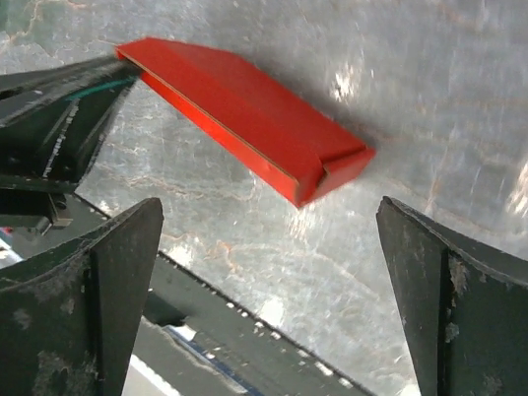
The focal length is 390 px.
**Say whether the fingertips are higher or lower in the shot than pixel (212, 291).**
Higher

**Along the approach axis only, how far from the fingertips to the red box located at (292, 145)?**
About 3.9 cm

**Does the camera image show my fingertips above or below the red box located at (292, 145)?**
Below

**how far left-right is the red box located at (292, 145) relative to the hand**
1.1 cm to the right

